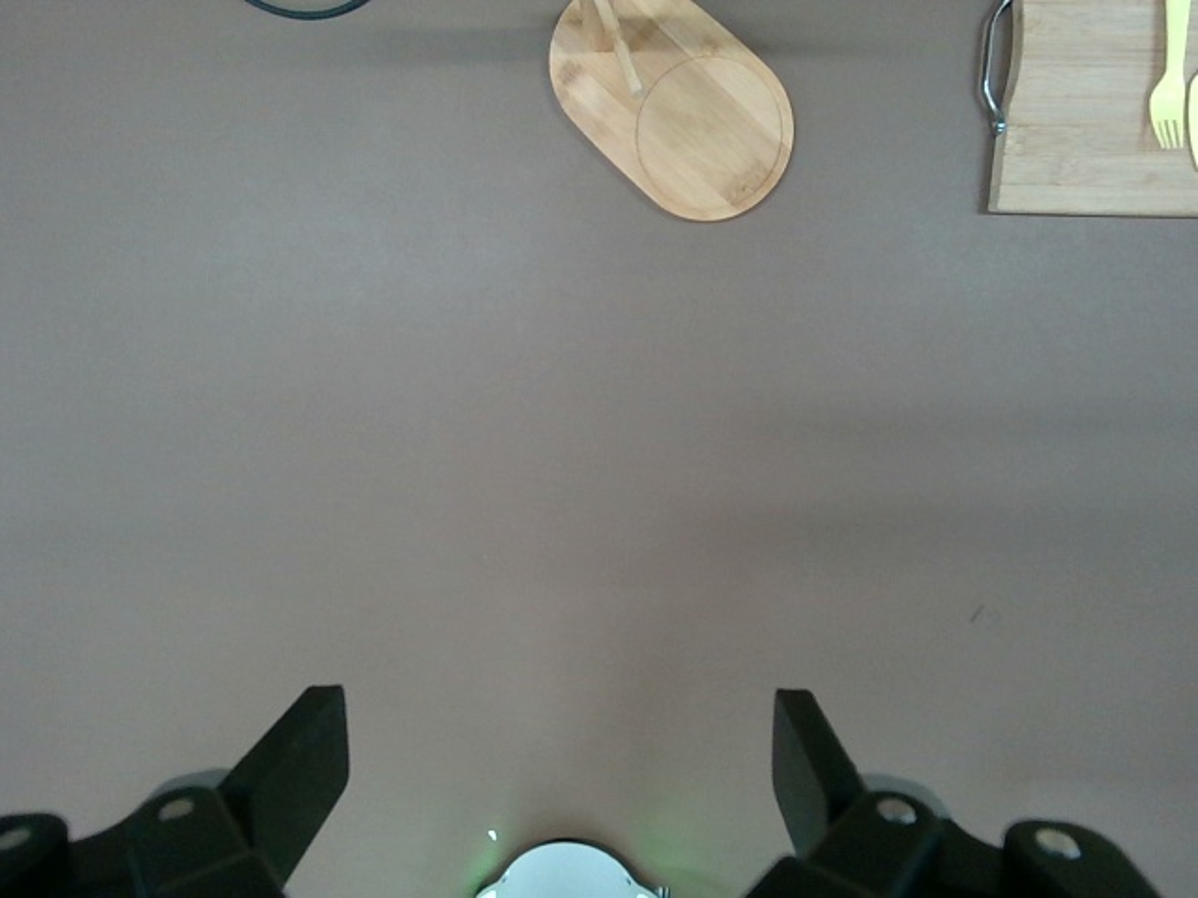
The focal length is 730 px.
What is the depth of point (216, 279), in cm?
63.2
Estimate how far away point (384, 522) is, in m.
0.670
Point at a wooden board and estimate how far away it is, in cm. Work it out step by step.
Position in the image: (704, 141)
Edges: (610, 160), (730, 34)
Size in pixels = sqrt((730 - 610)^2 + (160 - 34)^2) = 174 px
Actual size: about 13.6 cm
Distance from the camera = focal length * actual size / size in pixels = 730 * 13.6 / 174 = 57.1 cm
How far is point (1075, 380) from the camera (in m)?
0.631
